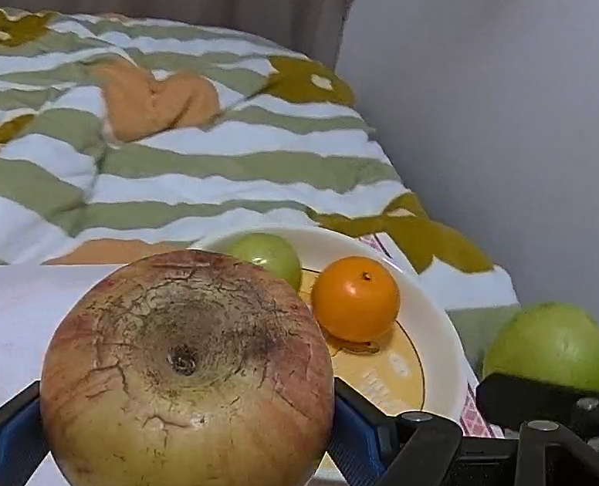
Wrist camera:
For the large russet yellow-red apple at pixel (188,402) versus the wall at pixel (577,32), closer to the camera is the large russet yellow-red apple.
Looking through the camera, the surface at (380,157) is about ninety-six centimetres away.
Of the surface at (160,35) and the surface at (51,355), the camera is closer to the surface at (51,355).
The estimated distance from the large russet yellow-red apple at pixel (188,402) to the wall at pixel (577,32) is eighty-seven centimetres.
